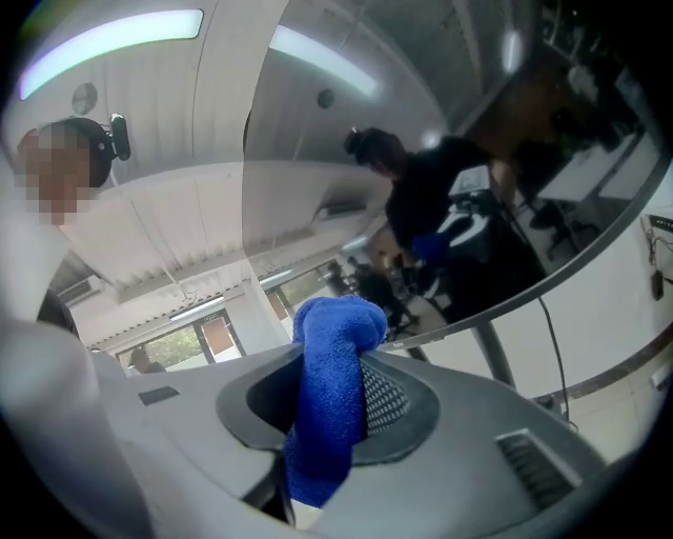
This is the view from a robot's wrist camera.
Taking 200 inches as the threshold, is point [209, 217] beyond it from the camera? no
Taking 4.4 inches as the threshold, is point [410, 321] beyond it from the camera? yes
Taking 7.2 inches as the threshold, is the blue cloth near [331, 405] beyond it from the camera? no
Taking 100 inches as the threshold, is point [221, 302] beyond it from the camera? yes
